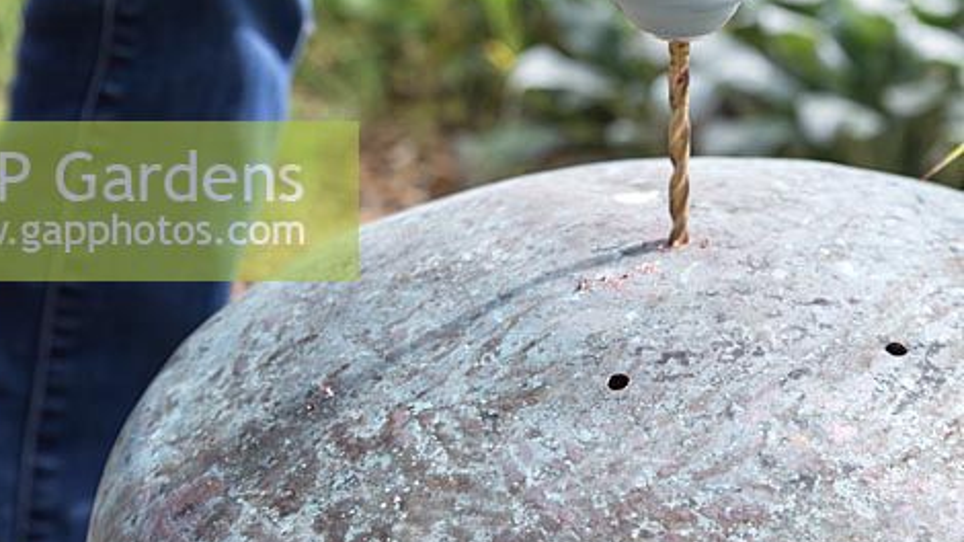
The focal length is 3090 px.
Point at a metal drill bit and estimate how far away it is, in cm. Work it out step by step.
Position in the image: (677, 142)
Edges: (677, 42), (679, 245)
Apparent size = √((679 − 677)² + (245 − 42)²) = 203 px
Real size ≈ 5.7 cm
Distance from the camera = focal length × real size ÷ apparent size = 3090 × 5.7 ÷ 203 = 86.8 cm
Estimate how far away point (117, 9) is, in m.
1.07
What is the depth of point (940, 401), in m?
0.80
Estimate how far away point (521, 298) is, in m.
0.85
